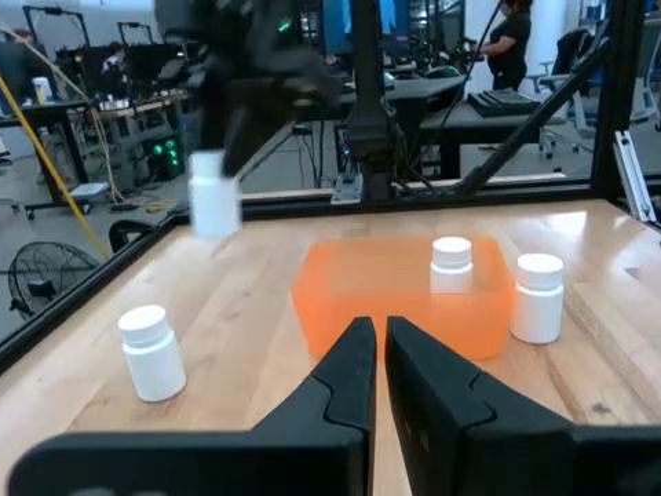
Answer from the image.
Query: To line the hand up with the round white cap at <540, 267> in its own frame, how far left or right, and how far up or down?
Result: right by 15.9 centimeters / down by 8.2 centimeters
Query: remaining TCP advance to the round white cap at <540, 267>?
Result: 24.5 centimeters
